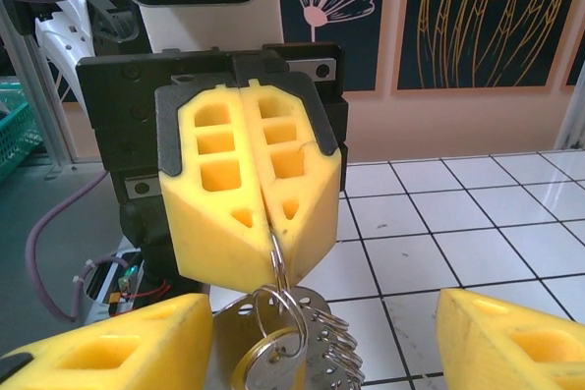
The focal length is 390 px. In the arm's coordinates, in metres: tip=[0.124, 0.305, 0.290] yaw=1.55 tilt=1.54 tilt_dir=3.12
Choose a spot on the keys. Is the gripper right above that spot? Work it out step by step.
Keys: at (270, 376)
Spot straight below the gripper: (319, 379)
Error right in the image ≈ -0.012 m
Error up in the image ≈ -0.007 m
Image right, in the arm's axes = (cos(yaw), sin(yaw)) = (cos(1.55), sin(1.55)) = (0.021, 1.000)
Image up, in the arm's axes = (-sin(yaw), cos(yaw)) = (-1.000, 0.021)
Move = error right × image right + error up × image up = -0.012 × (0.021, 1.000) + (-0.007) × (-1.000, 0.021) = (0.007, -0.012) m
Goal = tip + move = (0.124, 0.305) + (0.007, -0.012) = (0.131, 0.293) m
Length of the move = √(0.007² + (-0.012)²) = 0.014 m
Lined up (within 0.02 m)? 0.014 < 0.02, so yes
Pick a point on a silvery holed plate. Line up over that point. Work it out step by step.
Silvery holed plate: at (221, 322)
Spot straight below the gripper: (319, 379)
Error right in the image ≈ -0.025 m
Error up in the image ≈ 0.000 m
Image right, in the arm's axes = (cos(yaw), sin(yaw)) = (cos(1.55), sin(1.55)) = (0.021, 1.000)
Image up, in the arm's axes = (-sin(yaw), cos(yaw)) = (-1.000, 0.021)
Move = error right × image right + error up × image up = -0.025 × (0.021, 1.000) + 0.000 × (-1.000, 0.021) = (-0.001, -0.025) m
Goal = tip + move = (0.124, 0.305) + (-0.001, -0.025) = (0.123, 0.280) m
Length of the move = √((-0.001)² + (-0.025)²) = 0.025 m
Lined up before the move (within 0.02 m)? 0.025 ≥ 0.02, so no
